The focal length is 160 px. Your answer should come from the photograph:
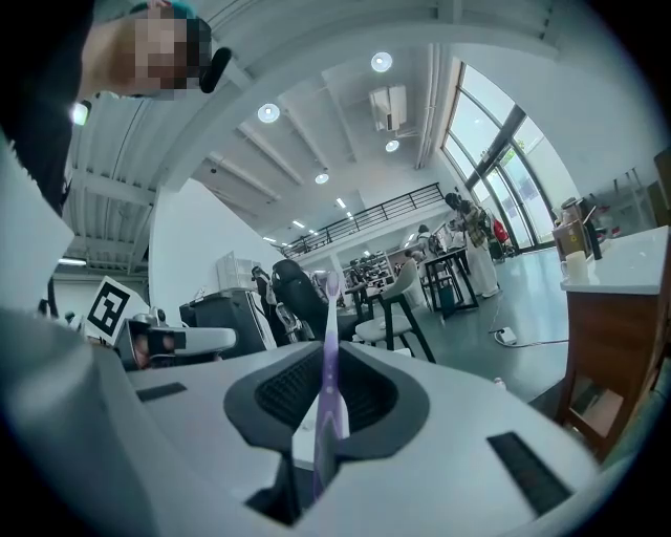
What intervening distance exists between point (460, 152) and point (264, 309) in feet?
21.579

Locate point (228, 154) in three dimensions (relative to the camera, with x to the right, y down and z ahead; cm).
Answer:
(-338.8, -354.0, 384.1)

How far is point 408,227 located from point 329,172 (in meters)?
3.740

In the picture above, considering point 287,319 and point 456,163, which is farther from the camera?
point 456,163

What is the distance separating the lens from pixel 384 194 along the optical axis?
5782 mm

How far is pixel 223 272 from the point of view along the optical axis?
8.109 feet

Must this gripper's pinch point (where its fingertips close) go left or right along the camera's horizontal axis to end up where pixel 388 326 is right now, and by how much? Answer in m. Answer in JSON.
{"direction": "right", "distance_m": 0.291}

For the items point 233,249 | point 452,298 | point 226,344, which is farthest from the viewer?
point 233,249

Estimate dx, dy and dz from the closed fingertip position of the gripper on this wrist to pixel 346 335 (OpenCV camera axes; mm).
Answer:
(97, 470, 1027)

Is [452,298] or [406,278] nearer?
[406,278]

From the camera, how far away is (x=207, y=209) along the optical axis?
8.419 feet

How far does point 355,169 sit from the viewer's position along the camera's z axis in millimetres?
5756

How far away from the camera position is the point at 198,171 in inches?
147.78

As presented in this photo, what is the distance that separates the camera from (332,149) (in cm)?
491.4

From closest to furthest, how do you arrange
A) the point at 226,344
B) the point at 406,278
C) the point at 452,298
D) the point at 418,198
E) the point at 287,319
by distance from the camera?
the point at 226,344 < the point at 406,278 < the point at 452,298 < the point at 287,319 < the point at 418,198

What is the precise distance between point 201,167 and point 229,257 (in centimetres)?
406.3

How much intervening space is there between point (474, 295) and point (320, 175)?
5.718 m

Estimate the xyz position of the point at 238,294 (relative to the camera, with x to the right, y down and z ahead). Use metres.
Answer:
(-0.948, 0.280, 1.409)

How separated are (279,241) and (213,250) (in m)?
4.854

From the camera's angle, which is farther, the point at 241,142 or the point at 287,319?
the point at 241,142

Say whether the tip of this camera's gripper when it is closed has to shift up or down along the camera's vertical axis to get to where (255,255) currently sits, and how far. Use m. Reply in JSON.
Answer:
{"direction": "up", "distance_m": 0.311}

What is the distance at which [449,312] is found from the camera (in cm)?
173.8

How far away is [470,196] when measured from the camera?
391.9 cm

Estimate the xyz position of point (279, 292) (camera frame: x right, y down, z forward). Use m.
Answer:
(-0.430, 0.205, 1.185)

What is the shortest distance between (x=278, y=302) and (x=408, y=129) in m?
6.411

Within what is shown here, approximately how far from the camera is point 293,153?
476.5 cm

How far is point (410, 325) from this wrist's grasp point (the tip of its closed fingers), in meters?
0.893
